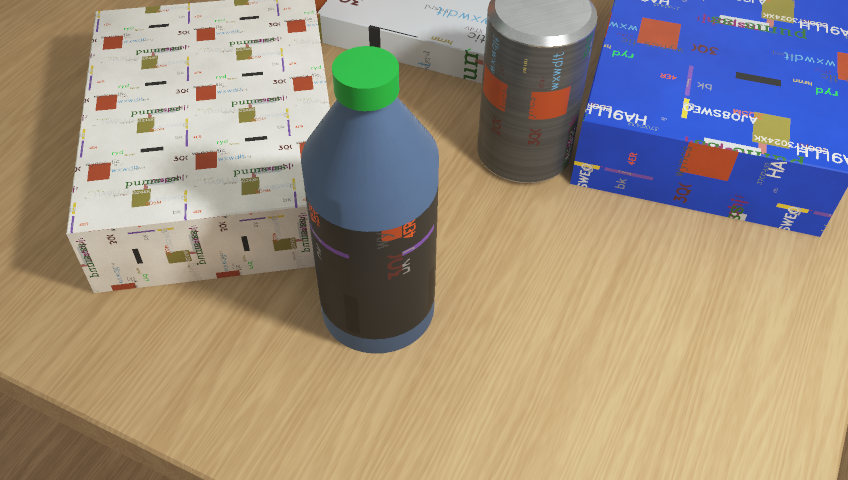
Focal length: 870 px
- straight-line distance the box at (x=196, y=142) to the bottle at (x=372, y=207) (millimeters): 177
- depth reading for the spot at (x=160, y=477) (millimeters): 1404
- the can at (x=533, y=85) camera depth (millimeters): 528
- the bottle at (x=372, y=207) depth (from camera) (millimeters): 412
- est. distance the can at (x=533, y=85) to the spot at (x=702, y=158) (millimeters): 118
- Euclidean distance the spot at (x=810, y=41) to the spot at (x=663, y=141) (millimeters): 153
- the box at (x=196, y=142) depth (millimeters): 538
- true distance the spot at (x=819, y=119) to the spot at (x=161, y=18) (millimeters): 450
